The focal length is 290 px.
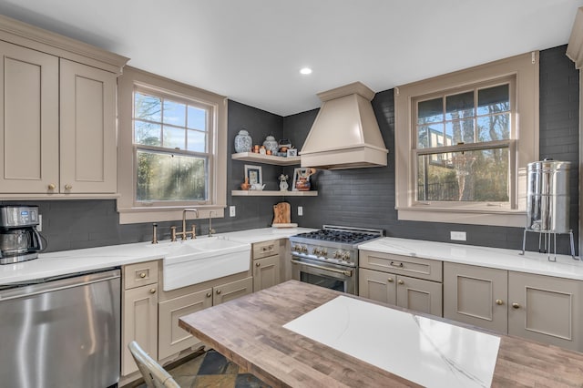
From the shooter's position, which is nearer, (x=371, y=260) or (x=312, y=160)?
(x=371, y=260)

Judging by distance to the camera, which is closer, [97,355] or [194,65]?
[97,355]

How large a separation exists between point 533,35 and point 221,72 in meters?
2.52

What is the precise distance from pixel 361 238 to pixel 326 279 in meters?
0.57

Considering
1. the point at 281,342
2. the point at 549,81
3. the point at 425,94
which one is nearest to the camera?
the point at 281,342

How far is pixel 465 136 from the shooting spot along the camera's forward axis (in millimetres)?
2818

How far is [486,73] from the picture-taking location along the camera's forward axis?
2598 millimetres

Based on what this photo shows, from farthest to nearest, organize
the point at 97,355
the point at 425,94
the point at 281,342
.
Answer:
the point at 425,94 → the point at 97,355 → the point at 281,342

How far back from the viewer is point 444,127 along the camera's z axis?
116 inches

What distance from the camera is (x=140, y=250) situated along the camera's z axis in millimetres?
2361

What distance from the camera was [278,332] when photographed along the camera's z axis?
1169 millimetres

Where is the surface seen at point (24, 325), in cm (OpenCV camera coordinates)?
(-155, 76, 168)

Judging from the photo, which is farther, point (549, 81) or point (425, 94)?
point (425, 94)

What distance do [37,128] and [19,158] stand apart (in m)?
0.23

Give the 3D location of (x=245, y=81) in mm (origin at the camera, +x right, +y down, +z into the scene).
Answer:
(-470, -1149, 2967)

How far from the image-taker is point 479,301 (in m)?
2.13

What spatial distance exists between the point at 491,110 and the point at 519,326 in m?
1.83

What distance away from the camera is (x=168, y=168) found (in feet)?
9.98

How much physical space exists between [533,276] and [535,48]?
1788mm

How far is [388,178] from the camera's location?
10.7 ft

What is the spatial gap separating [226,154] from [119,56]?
1.46 m

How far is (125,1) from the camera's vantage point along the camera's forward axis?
68.2 inches

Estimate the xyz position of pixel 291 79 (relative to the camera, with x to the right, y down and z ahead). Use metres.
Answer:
(0.00, -1.15, 2.92)
